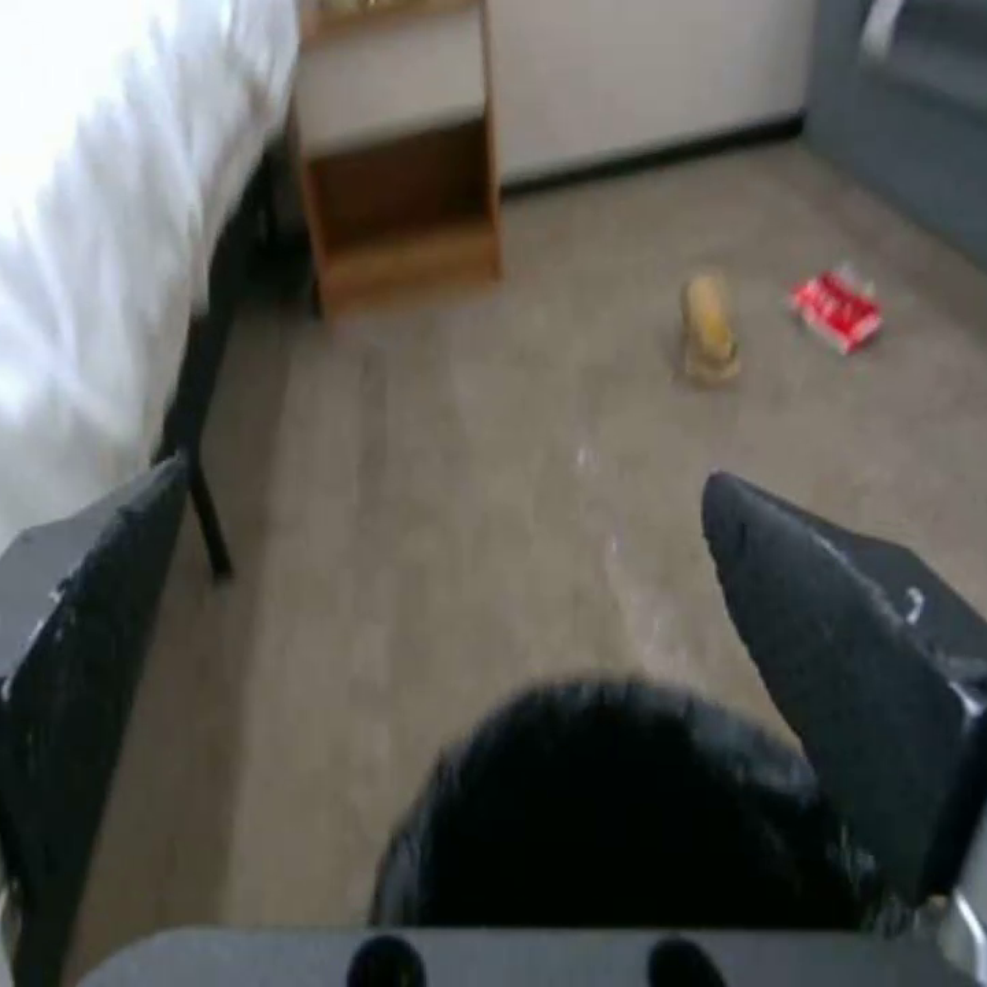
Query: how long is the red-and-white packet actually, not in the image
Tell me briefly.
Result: Best guess, 14.7 cm.
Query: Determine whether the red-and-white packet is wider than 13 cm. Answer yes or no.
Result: no
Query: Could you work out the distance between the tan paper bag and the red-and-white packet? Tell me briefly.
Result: 24.9 cm or so.
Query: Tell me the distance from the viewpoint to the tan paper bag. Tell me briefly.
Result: Close to 107.8 cm.
